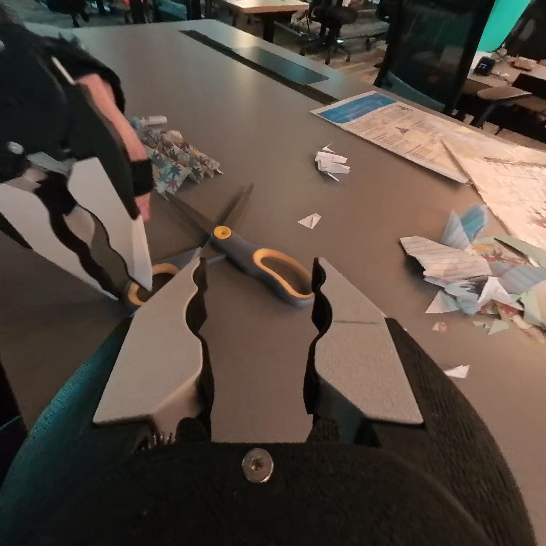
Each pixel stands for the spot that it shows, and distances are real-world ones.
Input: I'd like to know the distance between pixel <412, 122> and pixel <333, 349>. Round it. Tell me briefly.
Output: They're about 0.58 m apart.
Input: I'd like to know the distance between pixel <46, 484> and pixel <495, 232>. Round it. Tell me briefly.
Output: They're about 0.43 m apart.
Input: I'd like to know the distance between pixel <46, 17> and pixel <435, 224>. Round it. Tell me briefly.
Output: They're about 5.63 m apart.
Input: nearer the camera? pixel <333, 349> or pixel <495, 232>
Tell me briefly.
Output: Closer: pixel <333, 349>
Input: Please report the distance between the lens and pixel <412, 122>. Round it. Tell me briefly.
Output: Roughly 0.51 m from the viewpoint.
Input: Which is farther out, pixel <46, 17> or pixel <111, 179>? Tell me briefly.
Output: I think pixel <46, 17>.
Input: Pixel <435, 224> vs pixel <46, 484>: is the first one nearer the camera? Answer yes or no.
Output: No
